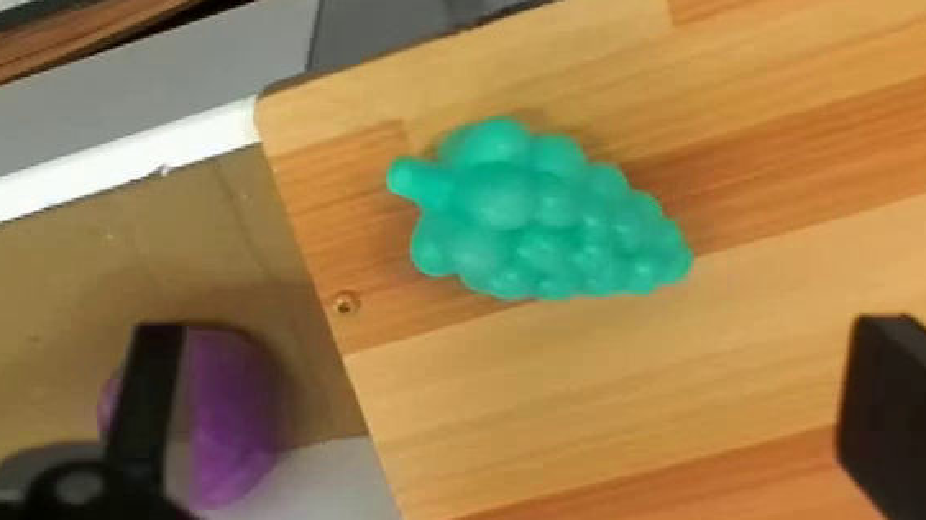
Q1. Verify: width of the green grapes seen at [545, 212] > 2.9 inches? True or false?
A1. false

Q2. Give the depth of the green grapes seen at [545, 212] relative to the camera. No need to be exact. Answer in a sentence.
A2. From where the picture was taken, the green grapes seen at [545, 212] are about 11 inches away.

